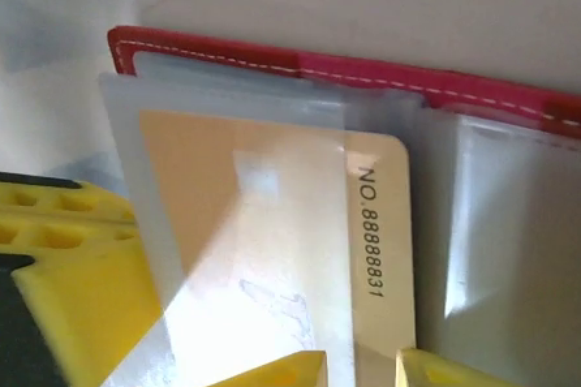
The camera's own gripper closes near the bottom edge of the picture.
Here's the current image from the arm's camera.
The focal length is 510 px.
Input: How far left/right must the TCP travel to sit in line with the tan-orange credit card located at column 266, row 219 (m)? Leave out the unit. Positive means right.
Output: -0.018
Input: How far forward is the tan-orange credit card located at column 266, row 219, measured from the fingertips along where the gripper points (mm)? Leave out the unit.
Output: 13
